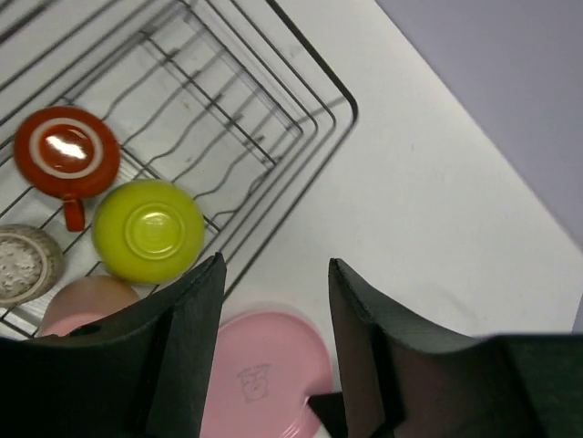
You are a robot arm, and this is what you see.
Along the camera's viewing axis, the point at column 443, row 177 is 0.616m out.
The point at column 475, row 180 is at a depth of 0.655m.
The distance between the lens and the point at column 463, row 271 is 0.633m.
